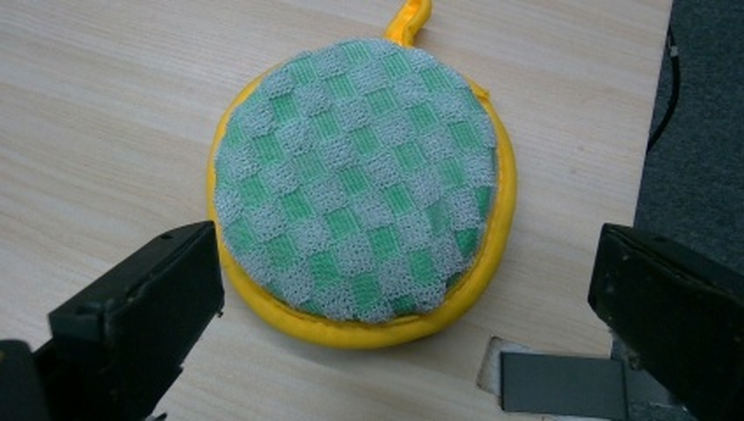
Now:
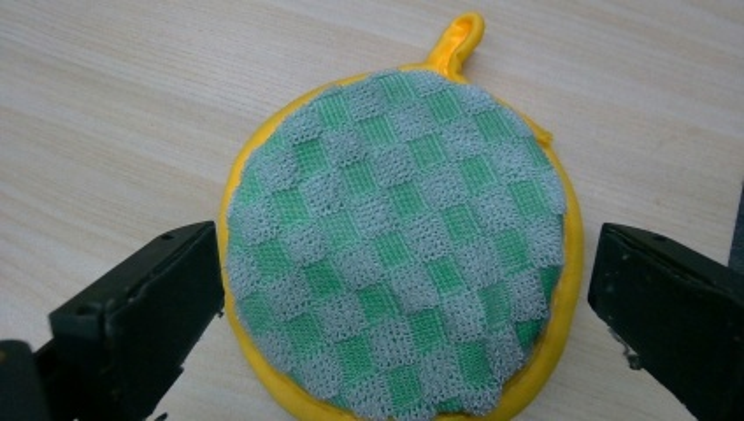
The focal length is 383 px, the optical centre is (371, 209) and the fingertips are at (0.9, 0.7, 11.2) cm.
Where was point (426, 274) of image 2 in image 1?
[382, 198]
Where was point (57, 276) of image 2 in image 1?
[61, 229]
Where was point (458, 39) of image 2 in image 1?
[410, 16]
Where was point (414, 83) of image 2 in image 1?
[371, 48]
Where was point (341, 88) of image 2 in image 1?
[309, 53]
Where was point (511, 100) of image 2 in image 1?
[458, 69]
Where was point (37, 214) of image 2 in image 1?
[42, 177]
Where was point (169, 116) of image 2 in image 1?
[161, 89]
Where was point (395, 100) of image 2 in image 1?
[355, 62]
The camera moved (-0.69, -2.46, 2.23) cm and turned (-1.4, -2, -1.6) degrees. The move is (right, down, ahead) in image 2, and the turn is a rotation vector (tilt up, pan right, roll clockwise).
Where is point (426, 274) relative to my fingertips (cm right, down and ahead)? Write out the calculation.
In image 1: (382, 198)
Lens distortion: small
Corrected for the turn = (382, 198) rotated by (1.4, 2, 1.6) degrees = (396, 189)
Shift in y = 189 - 274 = -85 px
Pixels from centre = 189 - 209 = -20 px
Depth = (focal length × move down - pixels from centre × move ahead) / shift = (383 × (-2.46) - (-20) × 2.23) / (-85) = (-942.18 - (-44.6)) / (-85) = -897.58 / (-85) = 10.6 cm
Right of the camera = (x - centre x) × depth / focal length = (426 - 371) × 10.6 / 383 = 1.5 cm
Down from the camera = (y - centre y) × depth / focal length = (274 - 209) × 10.6 / 383 = 1.8 cm
From the fingertips = (right, down, depth) - fingertips = (1.5, 1.8, 10.6) - (0.9, 0.7, 11.2) = (0.6, 1.1, -0.6) cm
Is that point where the fingertips would close? yes
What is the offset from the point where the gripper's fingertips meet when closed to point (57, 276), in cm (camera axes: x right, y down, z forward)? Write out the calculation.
In image 1: (61, 229)
Lens distortion: small
Corrected for the turn = (61, 229) rotated by (1.4, 2, 1.6) degrees = (82, 211)
Shift in y = 211 - 276 = -65 px
Pixels from centre = 211 - 209 = 2 px
Depth = (focal length × move down - pixels from centre × move ahead) / shift = (383 × (-2.46) - 2 × 2.23) / (-65) = (-942.18 - 4.46) / (-65) = -946.64 / (-65) = 14.6 cm
Right of the camera = (x - centre x) × depth / focal length = (57 - 371) × 14.6 / 383 = -12.0 cm
Down from the camera = (y - centre y) × depth / focal length = (276 - 209) × 14.6 / 383 = 2.6 cm
From the fingertips = (right, down, depth) - fingertips = (-12.0, 2.6, 14.6) - (0.9, 0.7, 11.2) = (-12.9, 1.9, 3.4) cm
Is that point where the fingertips would close? no
